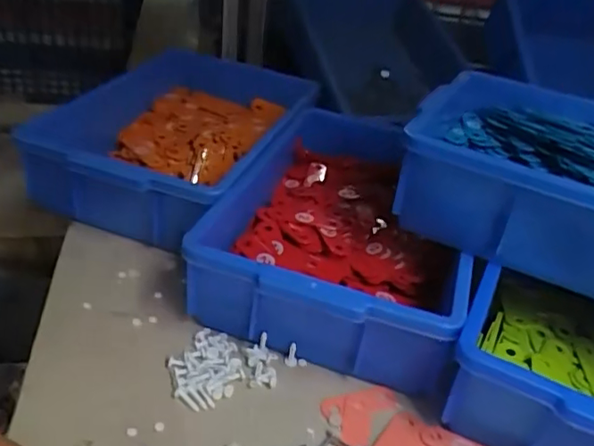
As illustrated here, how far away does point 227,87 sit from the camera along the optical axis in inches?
31.44

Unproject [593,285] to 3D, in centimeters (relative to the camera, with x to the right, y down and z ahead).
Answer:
(25.1, 5.3, 49.1)

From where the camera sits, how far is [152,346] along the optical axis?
514mm

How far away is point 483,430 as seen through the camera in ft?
1.497

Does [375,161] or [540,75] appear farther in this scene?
[540,75]

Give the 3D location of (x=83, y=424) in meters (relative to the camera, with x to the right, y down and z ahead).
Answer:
(-0.161, 0.152, 0.437)

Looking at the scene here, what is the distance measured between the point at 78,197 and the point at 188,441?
289 mm

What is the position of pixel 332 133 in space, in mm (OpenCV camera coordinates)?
(44, -113, 729)

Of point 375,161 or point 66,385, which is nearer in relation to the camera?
point 66,385

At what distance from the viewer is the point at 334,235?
0.607 m

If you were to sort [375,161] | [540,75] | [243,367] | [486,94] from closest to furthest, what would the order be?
[243,367]
[486,94]
[375,161]
[540,75]

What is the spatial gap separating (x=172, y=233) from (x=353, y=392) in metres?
0.245

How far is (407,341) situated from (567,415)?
0.123 meters

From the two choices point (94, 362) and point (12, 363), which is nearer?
point (94, 362)

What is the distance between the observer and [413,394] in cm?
49.7

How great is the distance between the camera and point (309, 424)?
1.539 ft

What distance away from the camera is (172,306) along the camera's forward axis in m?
0.553

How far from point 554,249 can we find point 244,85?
0.463m

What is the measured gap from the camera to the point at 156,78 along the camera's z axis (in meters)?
0.748

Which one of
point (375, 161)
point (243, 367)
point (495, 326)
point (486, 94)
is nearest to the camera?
point (243, 367)

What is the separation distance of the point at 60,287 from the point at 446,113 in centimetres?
43.4

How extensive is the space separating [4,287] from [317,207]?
59.2cm

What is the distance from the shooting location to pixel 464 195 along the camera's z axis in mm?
494
